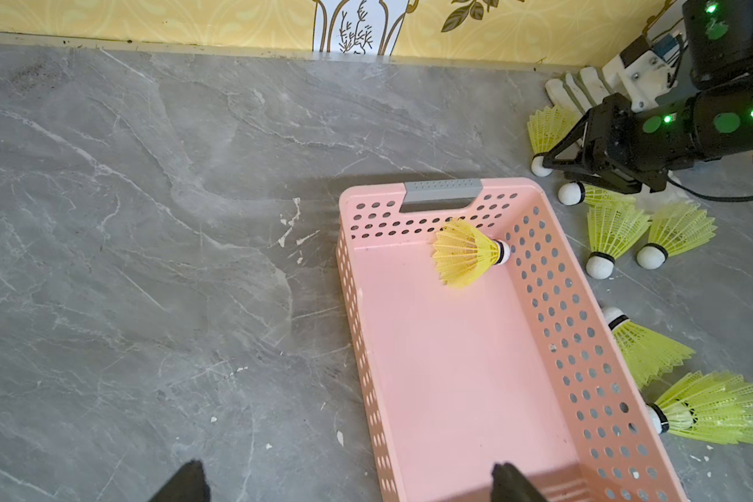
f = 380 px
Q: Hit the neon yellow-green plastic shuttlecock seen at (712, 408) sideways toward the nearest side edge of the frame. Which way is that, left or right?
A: right
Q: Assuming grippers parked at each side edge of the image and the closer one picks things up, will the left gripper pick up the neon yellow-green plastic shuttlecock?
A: no
